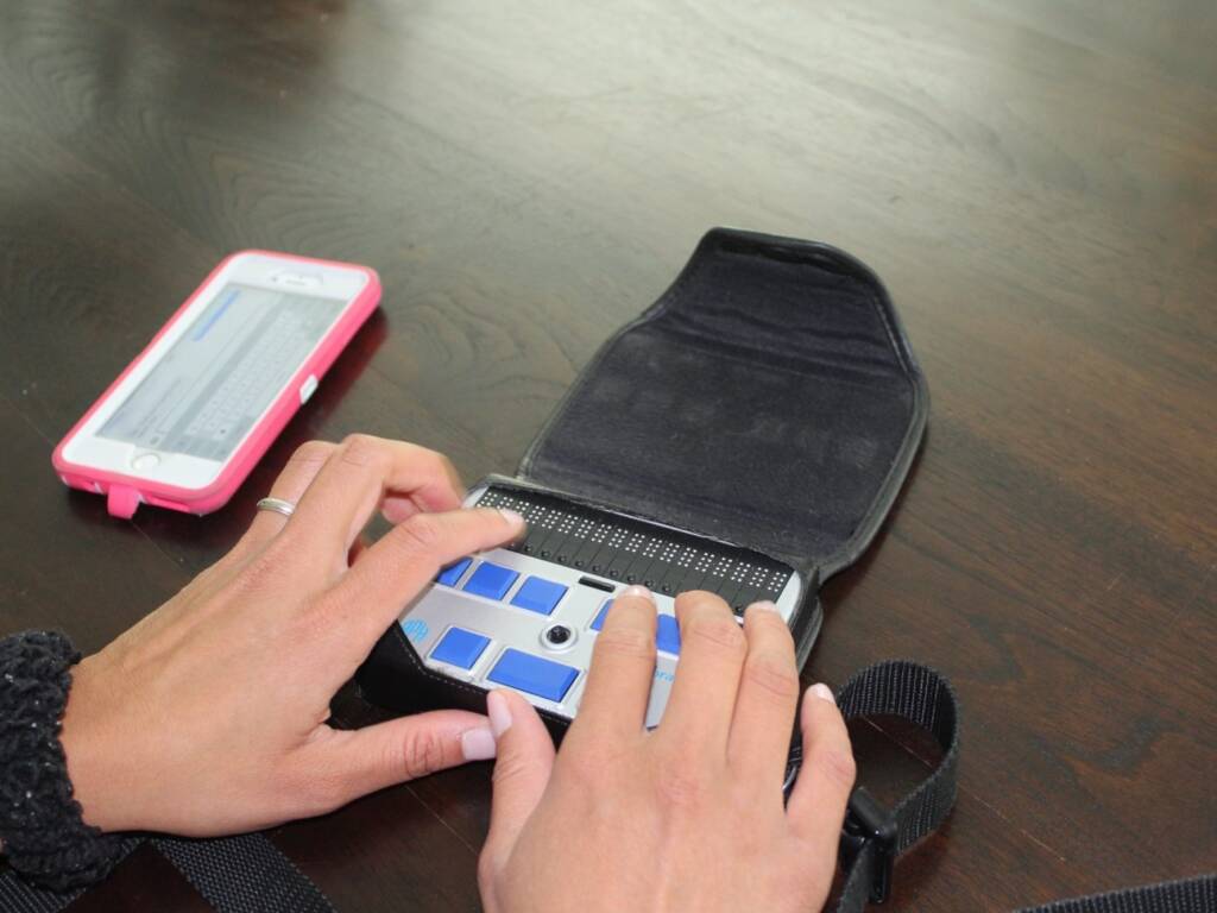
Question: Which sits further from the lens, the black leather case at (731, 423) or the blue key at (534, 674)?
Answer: black leather case

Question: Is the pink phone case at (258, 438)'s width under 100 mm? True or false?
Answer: true

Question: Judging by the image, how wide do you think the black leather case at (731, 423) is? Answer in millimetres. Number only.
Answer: 128

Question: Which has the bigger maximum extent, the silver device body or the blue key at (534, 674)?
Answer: silver device body

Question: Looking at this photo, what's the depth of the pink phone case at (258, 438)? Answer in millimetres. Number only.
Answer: 784

